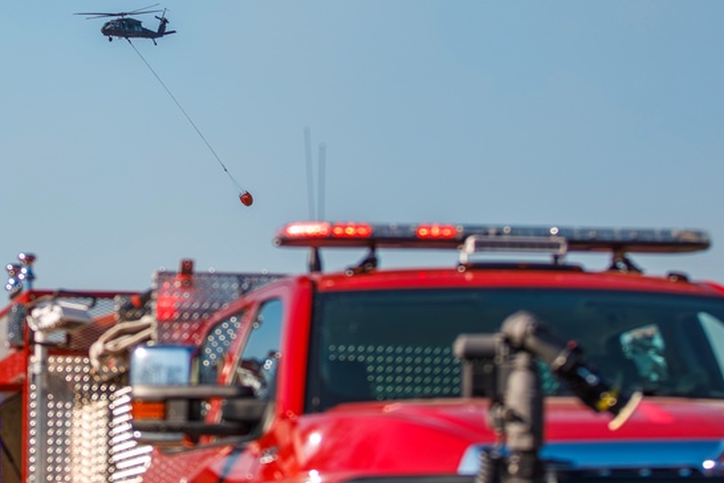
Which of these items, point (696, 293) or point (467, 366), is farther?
point (696, 293)

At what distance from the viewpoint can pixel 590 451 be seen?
4615 mm

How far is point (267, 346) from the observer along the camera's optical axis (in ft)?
20.5

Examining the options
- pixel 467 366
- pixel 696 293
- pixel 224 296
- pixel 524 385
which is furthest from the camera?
pixel 224 296

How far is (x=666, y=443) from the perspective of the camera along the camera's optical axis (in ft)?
15.3

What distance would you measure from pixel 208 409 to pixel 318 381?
0.88m

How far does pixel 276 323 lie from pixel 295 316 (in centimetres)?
26

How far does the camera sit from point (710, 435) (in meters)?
4.75

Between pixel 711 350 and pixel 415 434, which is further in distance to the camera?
pixel 711 350

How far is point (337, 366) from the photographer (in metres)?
5.85

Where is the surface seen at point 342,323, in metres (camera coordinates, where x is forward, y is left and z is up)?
(5.99, 0.06, -0.26)

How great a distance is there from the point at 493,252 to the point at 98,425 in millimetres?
2904

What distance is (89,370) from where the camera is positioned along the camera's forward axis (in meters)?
9.03

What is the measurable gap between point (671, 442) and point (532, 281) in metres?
1.66

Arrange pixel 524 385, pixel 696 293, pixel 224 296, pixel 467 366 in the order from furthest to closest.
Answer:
pixel 224 296
pixel 696 293
pixel 467 366
pixel 524 385

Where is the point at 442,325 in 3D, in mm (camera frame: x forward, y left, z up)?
(6089, -260, -274)

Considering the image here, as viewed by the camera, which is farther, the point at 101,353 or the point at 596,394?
the point at 101,353

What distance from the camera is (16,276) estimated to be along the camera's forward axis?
956 centimetres

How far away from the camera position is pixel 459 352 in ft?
15.4

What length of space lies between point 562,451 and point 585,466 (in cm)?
7

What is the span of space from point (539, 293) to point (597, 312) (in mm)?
203

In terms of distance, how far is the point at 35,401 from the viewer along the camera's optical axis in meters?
8.99

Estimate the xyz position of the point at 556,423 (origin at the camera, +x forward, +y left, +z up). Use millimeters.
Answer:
(4809, -495, -466)
